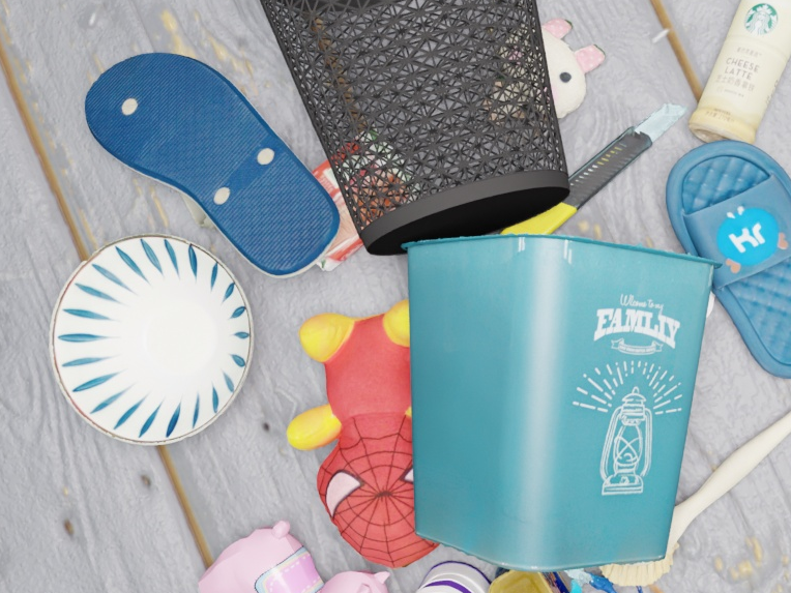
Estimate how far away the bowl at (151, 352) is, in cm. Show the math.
Edge pixels: (151, 235), (151, 444)
Actual span across the line of sight ≈ 18.2 cm
Span in pixels = 444 − 235 = 209 px
Focal length ≈ 950 px
Depth = focal length × actual span ÷ span in pixels = 950 × 18.2 ÷ 209 = 82.7 cm
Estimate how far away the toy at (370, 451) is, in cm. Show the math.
Edge pixels: (340, 313), (370, 562)
Actual span across the line of sight ≈ 20.8 cm
Span in pixels = √((370 − 340)² + (562 − 313)²) = 251 px
Depth = focal length × actual span ÷ span in pixels = 950 × 20.8 ÷ 251 = 78.7 cm
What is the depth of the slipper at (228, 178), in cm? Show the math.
Edge pixels: (106, 70), (331, 242)
Actual span across the line of sight ≈ 24.7 cm
Span in pixels = √((331 − 106)² + (242 − 70)²) = 283 px
Depth = focal length × actual span ÷ span in pixels = 950 × 24.7 ÷ 283 = 82.9 cm
